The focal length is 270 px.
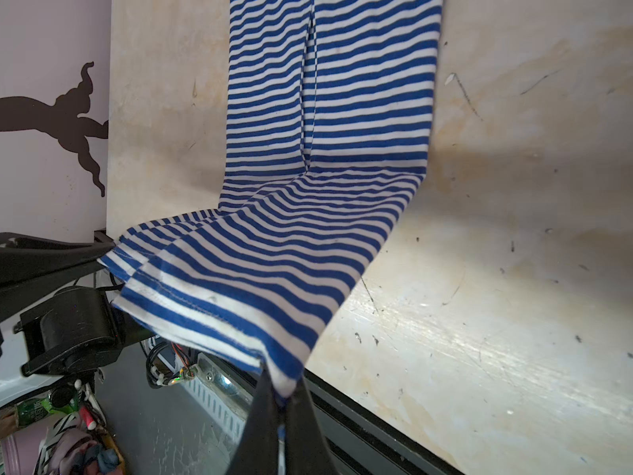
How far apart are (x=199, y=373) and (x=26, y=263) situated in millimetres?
243

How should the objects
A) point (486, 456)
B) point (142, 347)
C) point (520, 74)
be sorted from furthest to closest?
point (142, 347) > point (486, 456) > point (520, 74)

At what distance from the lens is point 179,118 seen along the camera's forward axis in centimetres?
33.5

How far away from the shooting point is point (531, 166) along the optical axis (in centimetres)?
16.3

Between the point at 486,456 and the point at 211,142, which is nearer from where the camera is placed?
the point at 486,456

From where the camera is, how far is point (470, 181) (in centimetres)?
17.8

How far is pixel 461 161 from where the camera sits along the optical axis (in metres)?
0.179

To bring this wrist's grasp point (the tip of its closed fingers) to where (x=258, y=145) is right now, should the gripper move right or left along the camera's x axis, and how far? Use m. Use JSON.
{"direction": "left", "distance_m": 0.046}

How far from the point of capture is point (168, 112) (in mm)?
351

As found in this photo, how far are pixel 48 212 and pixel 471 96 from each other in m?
0.696

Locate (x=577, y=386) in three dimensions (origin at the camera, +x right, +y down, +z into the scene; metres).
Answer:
(0.135, 0.073, 0.163)

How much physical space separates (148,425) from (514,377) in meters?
0.535

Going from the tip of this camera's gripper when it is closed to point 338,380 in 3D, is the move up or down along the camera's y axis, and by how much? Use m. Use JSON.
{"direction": "down", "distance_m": 0.069}

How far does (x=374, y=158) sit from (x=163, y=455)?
52.6 cm

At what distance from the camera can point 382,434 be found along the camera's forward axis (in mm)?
221

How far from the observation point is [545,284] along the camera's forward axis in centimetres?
16.5

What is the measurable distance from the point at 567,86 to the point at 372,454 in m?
0.261

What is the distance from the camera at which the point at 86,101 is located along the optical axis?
476 mm

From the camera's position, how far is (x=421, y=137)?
187mm

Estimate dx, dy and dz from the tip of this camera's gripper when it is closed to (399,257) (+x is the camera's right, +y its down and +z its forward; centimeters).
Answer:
(7.2, -3.4, 10.9)

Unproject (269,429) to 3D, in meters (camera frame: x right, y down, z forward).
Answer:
(-0.012, 0.044, 0.066)

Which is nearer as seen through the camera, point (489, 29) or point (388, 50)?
point (489, 29)

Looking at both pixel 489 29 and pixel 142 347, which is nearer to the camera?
pixel 489 29

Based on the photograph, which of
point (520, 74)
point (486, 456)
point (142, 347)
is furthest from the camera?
point (142, 347)

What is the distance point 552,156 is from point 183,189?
0.359m

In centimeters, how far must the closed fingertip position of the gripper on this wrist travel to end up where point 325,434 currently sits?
19.3

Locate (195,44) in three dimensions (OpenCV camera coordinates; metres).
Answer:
(-0.153, -0.227, 0.308)
